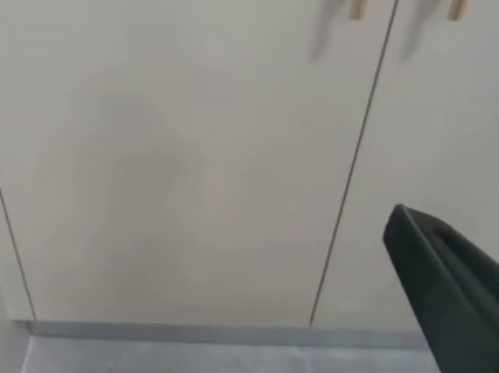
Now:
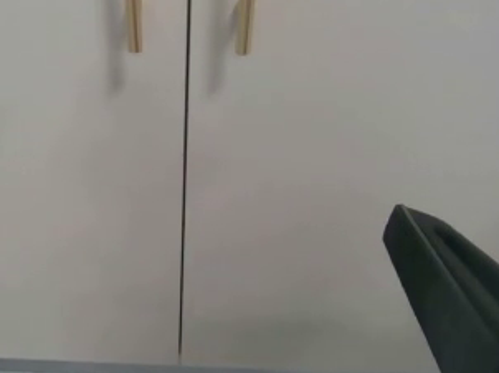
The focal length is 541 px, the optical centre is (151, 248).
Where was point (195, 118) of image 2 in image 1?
[387, 82]
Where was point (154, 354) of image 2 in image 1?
[286, 318]
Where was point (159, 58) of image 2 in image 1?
[367, 26]
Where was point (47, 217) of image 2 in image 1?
[222, 180]
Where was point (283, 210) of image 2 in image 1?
[446, 171]
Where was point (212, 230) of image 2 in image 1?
[375, 191]
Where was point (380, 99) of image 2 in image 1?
out of view
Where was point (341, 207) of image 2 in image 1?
out of view
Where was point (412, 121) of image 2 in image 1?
out of view
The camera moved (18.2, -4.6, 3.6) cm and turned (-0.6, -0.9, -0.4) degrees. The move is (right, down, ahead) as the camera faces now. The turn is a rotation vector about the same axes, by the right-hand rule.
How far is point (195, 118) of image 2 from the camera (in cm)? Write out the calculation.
Same point in image 1: (387, 82)
Lens distortion: small
With the camera's turn undone = (387, 82) rotated by (0.6, 0.9, 0.4) degrees = (399, 76)
Parallax in x = 399 - 195 = 204 px
Pixels from centre = 399 - 151 = 248 px
Depth = (focal length · move right - pixels from centre · move ahead) / parallax = (541 · 18.2 - 248 · 3.6) / 204 = (9846.2 - 892.8) / 204 = 8953.4 / 204 = 43.9 cm
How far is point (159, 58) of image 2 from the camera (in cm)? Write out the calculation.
Same point in image 1: (367, 26)
Lens distortion: small
With the camera's turn undone = (367, 26) rotated by (0.6, 0.9, 0.4) degrees = (379, 19)
Parallax in x = 379 - 159 = 220 px
Pixels from centre = 379 - 151 = 228 px
Depth = (focal length · move right - pixels from centre · move ahead) / parallax = (541 · 18.2 - 228 · 3.6) / 220 = (9846.2 - 820.8) / 220 = 9025.4 / 220 = 41.0 cm
